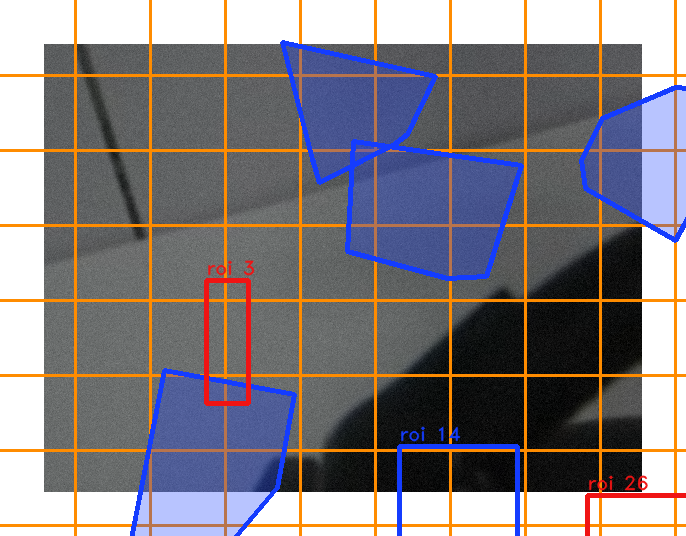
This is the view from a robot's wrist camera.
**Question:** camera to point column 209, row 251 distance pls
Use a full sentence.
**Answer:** From where the picture was taken, point column 209, row 251 is about 0.467 meters away.

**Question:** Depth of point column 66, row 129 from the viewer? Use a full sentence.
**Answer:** The estimated depth of point column 66, row 129 from the camera is 0.460 meters.

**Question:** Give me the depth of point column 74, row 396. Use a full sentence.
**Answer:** The distance between the lens and point column 74, row 396 is 0.404 meters.

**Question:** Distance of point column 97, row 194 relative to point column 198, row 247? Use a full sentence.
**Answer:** Point column 198, row 247 and point column 97, row 194 sit about 0.051 meters from each other.

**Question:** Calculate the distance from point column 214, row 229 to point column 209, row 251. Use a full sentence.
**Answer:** The vector from point column 214, row 229 to point column 209, row 251 has a length of 0.015 meters.

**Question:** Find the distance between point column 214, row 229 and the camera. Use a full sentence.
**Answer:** The picture puts point column 214, row 229 at a depth of 0.479 meters.

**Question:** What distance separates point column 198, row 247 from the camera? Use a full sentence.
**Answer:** The camera depth at point column 198, row 247 is 0.470 meters.

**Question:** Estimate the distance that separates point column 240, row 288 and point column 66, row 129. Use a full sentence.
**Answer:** As the crow flies, point column 240, row 288 to point column 66, row 129 is 0.097 meters.

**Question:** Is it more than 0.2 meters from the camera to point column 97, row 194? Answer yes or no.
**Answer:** Yes

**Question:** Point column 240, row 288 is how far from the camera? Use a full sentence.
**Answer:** The camera is separated from point column 240, row 288 by 0.446 meters.

